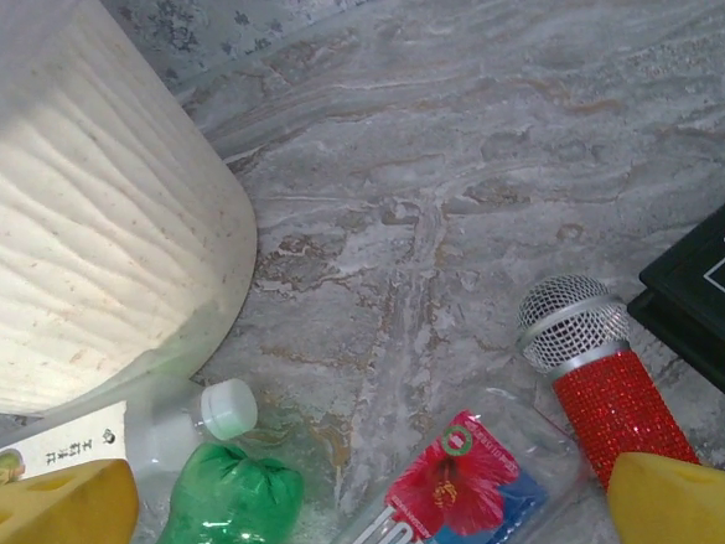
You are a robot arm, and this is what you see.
A curtain drawn across the picture starting from the right side would cover which first, the red sparkly microphone located at (571, 321) or the red flower label located at (448, 488)?
Answer:
the red sparkly microphone
Which is horizontally closer to the right edge of the image, the red sparkly microphone located at (571, 321) or the green bottle located at (236, 502)?
Answer:
the red sparkly microphone
Sweeping a vertical line from the image's left edge toward its right, would it reach the green bottle located at (236, 502) before the red flower label located at (448, 488)?
Answer:
yes
